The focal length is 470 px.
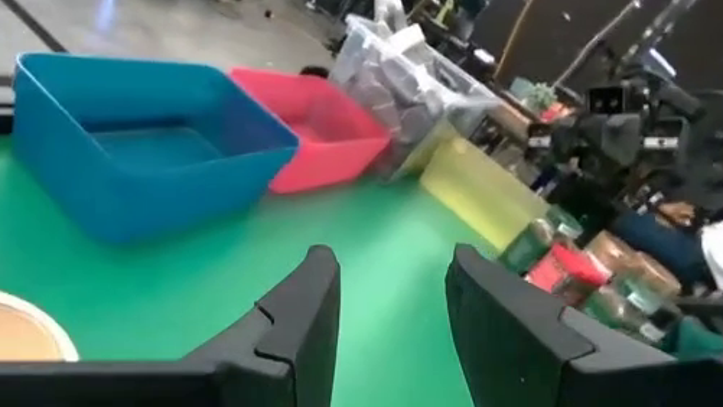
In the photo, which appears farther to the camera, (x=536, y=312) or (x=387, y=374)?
(x=387, y=374)

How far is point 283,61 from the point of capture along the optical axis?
143.70 inches

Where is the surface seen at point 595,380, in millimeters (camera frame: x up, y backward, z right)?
(-20, -54, 26)

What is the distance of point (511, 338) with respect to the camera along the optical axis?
7.3 cm

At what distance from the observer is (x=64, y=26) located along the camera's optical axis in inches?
88.35

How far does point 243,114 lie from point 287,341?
0.406 metres

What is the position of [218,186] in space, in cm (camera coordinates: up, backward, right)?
(1.3, -34.4, -10.7)

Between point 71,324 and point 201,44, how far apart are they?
3153 millimetres

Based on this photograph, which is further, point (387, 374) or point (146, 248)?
point (387, 374)

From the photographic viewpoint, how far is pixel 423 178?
697 millimetres

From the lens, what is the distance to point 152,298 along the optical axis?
0.936 ft

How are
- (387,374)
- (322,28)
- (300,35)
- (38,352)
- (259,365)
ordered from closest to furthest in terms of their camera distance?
1. (259,365)
2. (38,352)
3. (387,374)
4. (300,35)
5. (322,28)

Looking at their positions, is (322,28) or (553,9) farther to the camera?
(322,28)

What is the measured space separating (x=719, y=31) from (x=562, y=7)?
3.600ft

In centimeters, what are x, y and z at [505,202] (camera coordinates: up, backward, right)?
(0.2, -65.4, 19.9)

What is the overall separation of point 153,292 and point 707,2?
434.6 centimetres

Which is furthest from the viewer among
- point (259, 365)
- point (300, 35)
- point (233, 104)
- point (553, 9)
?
point (300, 35)

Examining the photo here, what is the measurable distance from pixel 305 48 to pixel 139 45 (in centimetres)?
199.3

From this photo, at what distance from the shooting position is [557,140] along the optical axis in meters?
0.600

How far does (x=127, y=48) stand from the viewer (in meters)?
2.432

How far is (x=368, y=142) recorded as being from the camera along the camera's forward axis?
0.521 m

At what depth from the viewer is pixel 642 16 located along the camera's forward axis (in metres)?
3.591

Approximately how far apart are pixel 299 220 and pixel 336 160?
0.289ft
